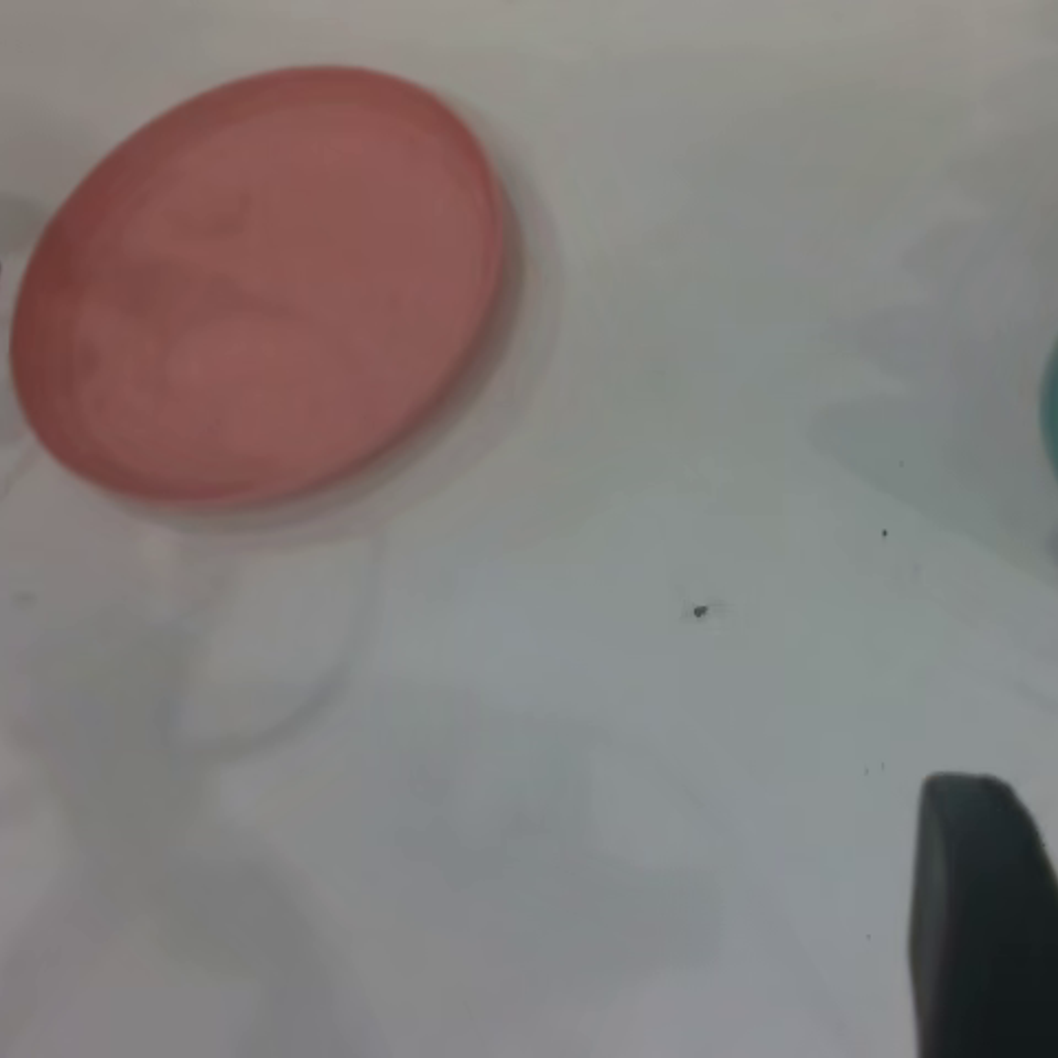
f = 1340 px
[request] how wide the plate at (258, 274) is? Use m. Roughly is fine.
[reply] 0.20m
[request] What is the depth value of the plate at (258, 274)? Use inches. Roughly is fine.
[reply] 21in
